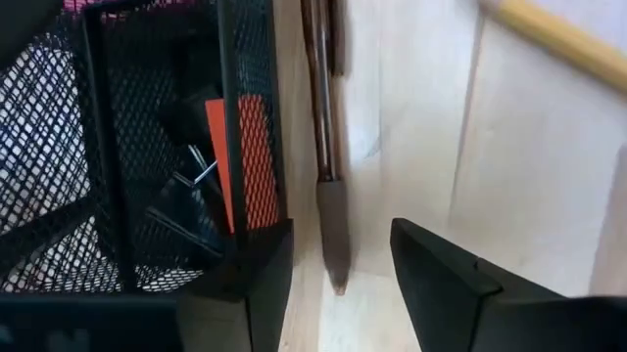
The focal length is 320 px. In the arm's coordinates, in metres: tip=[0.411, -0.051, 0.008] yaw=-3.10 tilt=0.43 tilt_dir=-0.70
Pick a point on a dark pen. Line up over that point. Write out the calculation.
Dark pen: at (328, 196)
Going straight down, the gripper lands at: (351, 228)
Gap right in the picture ≈ -0.008 m
Gap up in the picture ≈ 0.012 m
Picture right, in the arm's axes = (cos(yaw), sin(yaw)) = (cos(-3.10), sin(-3.10)) = (-0.999, -0.042)
Picture up, in the arm's axes = (-sin(yaw), cos(yaw)) = (0.042, -0.999)
Move = gap right × picture right + gap up × picture up = -0.008 × (-0.999, -0.042) + 0.012 × (0.042, -0.999) = (0.008, -0.012) m
New position = tip + move = (0.411, -0.051) + (0.008, -0.012) = (0.419, -0.063) m
Distance to move = √(0.008² + (-0.012)²) = 0.014 m
Lined up to begin with (within 0.02 m)? 0.014 < 0.02, so yes
